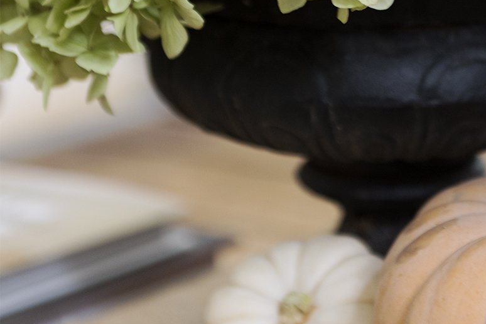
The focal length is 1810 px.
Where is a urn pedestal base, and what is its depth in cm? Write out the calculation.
Pixel: (385, 194)
Endpoints: (312, 191), (483, 172)
Span in the image = sqrt((483 - 312)^2 + (191 - 172)^2) = 172 px
Physical span ≈ 7.7 cm
Depth = focal length * physical span / span in the image = 1810 * 7.7 / 172 = 81.0 cm
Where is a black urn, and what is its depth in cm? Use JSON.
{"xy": [432, 68], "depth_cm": 73.2}
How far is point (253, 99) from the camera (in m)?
0.752
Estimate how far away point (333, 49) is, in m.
0.737
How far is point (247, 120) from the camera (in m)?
0.760
